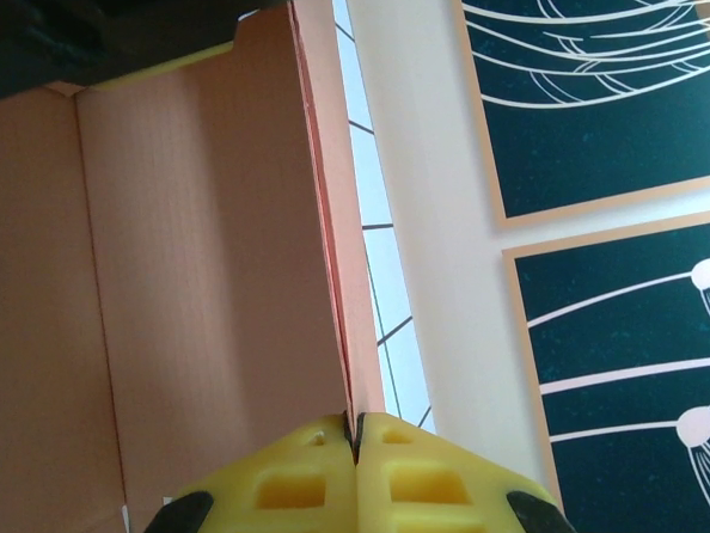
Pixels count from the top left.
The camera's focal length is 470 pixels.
**Question:** Is the surface at (x=2, y=178) less than 8 cm out from the lens?
(1) Yes
(2) No
**Answer:** 2

**Question:** Of the two, the surface at (x=161, y=252) and the surface at (x=597, y=51), which is closest to the camera?
(1) the surface at (x=597, y=51)
(2) the surface at (x=161, y=252)
**Answer:** 2

**Question:** Tell me: the surface at (x=314, y=460) or the surface at (x=447, y=372), which is nearer the camera?
(1) the surface at (x=314, y=460)
(2) the surface at (x=447, y=372)
**Answer:** 1

